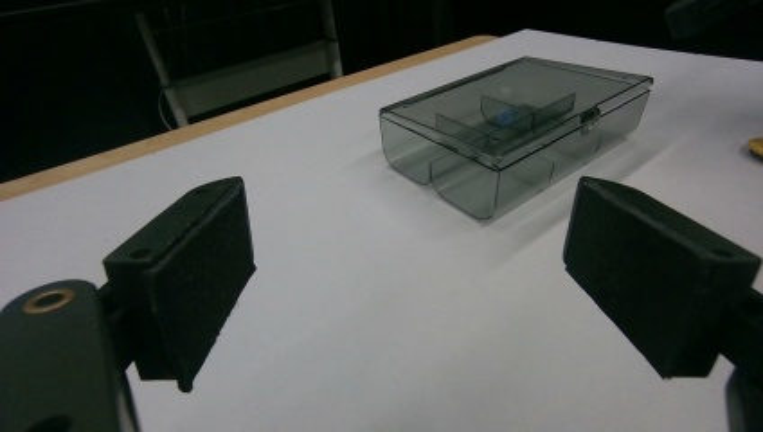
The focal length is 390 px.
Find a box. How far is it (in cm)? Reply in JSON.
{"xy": [472, 116], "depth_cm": 38.0}
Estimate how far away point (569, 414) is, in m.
0.161
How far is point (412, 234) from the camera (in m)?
0.263
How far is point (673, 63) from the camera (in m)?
0.482
